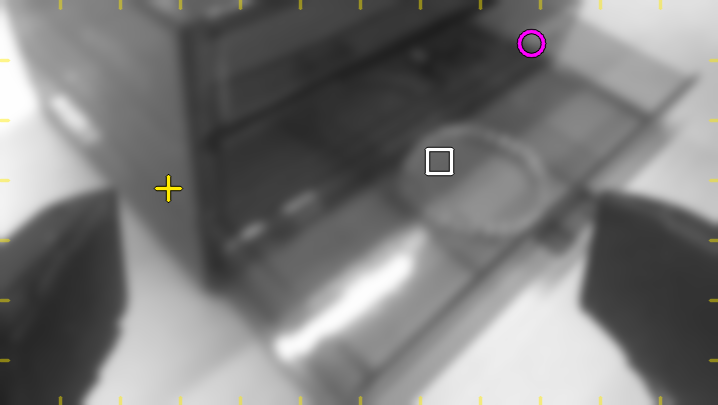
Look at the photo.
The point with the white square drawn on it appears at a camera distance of 24.6 cm.
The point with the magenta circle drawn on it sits 27.1 cm from the camera.
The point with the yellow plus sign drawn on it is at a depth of 15.8 cm.
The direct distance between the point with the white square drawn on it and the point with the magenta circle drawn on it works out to 7.8 cm.
